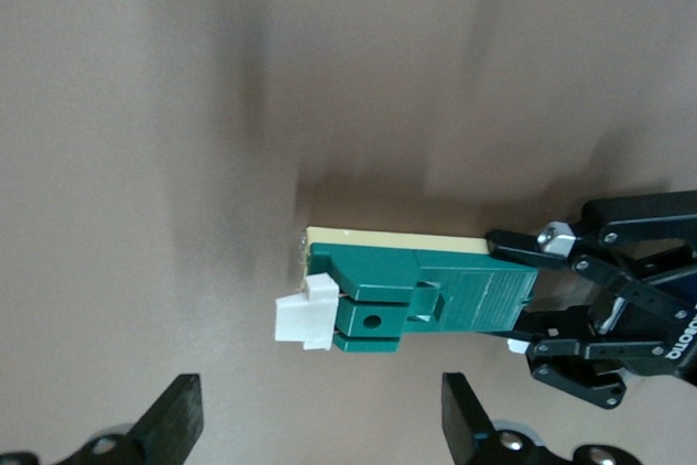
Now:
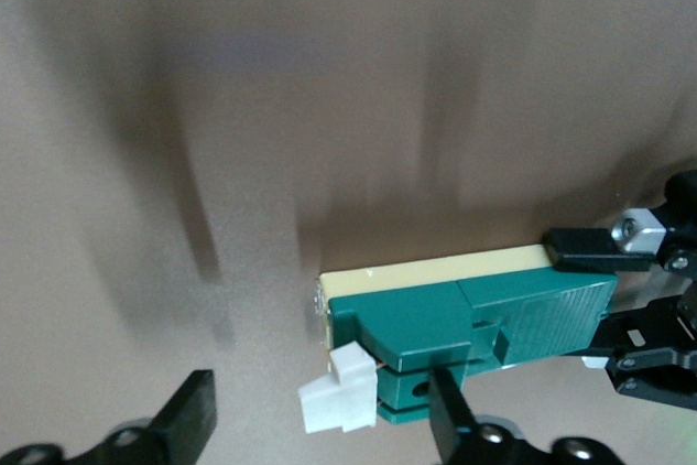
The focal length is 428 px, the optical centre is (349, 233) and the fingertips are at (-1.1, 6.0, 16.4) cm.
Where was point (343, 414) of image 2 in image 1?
[307, 329]
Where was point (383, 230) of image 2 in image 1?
[362, 200]
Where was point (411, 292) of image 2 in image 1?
[375, 250]
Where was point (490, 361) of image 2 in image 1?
[430, 322]
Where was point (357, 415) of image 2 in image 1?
[317, 335]
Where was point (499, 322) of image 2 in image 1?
[440, 286]
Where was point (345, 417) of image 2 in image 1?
[308, 333]
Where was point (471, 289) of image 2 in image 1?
[422, 256]
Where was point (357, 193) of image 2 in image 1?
[347, 165]
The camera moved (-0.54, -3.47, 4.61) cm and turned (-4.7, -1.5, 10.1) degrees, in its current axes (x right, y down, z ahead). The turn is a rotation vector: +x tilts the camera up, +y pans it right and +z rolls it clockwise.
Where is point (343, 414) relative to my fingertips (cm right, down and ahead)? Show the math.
Same point in image 1: (307, 329)
Lens distortion: small
Without the rotation = (307, 329) rotated by (4.7, 1.5, -10.1) degrees = (333, 298)
Parallax in y = 298 - 414 = -116 px
Pixels from centre = 298 - 233 = 65 px
Depth = (focal length * move down - pixels from centre * move ahead) / parallax = (428 * (-3.47) - 65 * 4.61) / (-116) = (-1485.16 - 299.65) / (-116) = -1784.81 / (-116) = 15.4 cm
Right of the camera = (x - centre x) * depth / focal length = (343 - 349) * 15.4 / 428 = -0.2 cm
Down from the camera = (y - centre y) * depth / focal length = (414 - 233) * 15.4 / 428 = 6.5 cm
Offset = (right, down, depth) - fingertips = (-0.2, 6.5, 15.4) - (-1.1, 6.0, 16.4) = (0.9, 0.5, -1.0) cm
Between the fingers? yes
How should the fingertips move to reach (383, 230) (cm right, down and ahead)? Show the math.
Same point in image 1: (362, 200)
Lens distortion: small
Without the rotation = (362, 200) rotated by (4.7, 1.5, -10.1) degrees = (364, 162)
Parallax in y = 162 - 230 = -68 px
Pixels from centre = 162 - 233 = -71 px
Depth = (focal length * move down - pixels from centre * move ahead) / parallax = (428 * (-3.47) - (-71) * 4.61) / (-68) = (-1485.16 - (-327.31)) / (-68) = -1157.85 / (-68) = 17.0 cm
Right of the camera = (x - centre x) * depth / focal length = (383 - 349) * 17.0 / 428 = 1.4 cm
Down from the camera = (y - centre y) * depth / focal length = (230 - 233) * 17.0 / 428 = -0.1 cm
Offset = (right, down, depth) - fingertips = (1.4, -0.1, 17.0) - (-1.1, 6.0, 16.4) = (2.5, -6.1, 0.6) cm
Between the fingers? no
